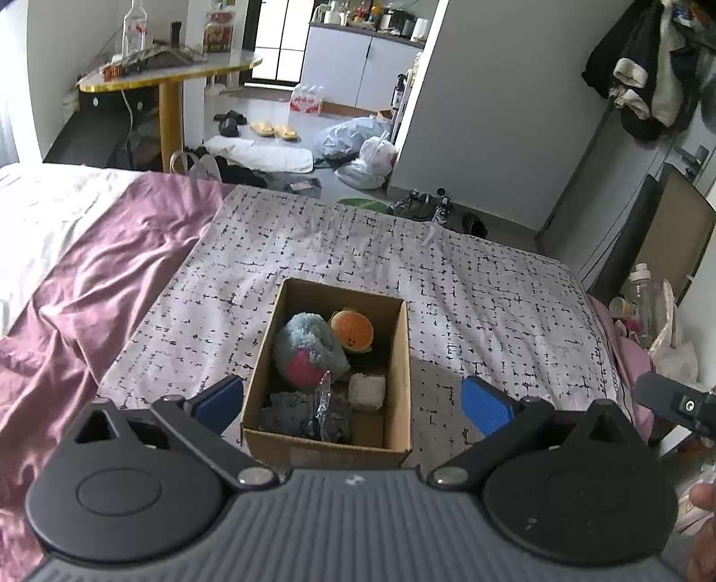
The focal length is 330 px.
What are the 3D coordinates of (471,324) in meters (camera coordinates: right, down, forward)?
(0.191, 0.038, 0.518)

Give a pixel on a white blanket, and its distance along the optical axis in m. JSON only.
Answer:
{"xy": [313, 250], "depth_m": 0.553}

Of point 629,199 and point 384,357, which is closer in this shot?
point 384,357

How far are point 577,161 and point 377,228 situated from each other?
1334 millimetres

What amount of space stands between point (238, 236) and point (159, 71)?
0.47 metres

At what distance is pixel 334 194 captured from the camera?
1478 mm

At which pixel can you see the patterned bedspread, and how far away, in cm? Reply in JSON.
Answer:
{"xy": [492, 305], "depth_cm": 56.0}

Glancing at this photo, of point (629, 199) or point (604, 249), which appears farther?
point (604, 249)

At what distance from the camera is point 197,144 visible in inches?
59.79

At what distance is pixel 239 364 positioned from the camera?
1.258ft

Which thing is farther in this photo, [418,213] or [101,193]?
[418,213]

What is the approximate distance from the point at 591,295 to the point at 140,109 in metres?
1.66

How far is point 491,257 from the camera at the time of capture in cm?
64.7

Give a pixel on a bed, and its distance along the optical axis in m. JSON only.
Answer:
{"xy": [514, 286], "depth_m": 0.600}

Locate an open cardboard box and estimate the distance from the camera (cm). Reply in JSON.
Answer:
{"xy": [400, 358], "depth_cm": 34.9}

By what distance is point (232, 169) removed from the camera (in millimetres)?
1302

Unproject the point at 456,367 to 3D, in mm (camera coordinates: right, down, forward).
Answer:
(146, 95, 452)

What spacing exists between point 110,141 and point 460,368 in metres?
1.26

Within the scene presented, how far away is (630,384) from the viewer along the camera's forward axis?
1.631 ft

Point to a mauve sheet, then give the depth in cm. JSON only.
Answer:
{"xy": [103, 268], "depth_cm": 43.7}

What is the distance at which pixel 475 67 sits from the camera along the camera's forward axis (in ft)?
3.47

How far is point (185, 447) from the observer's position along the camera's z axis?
6.8cm
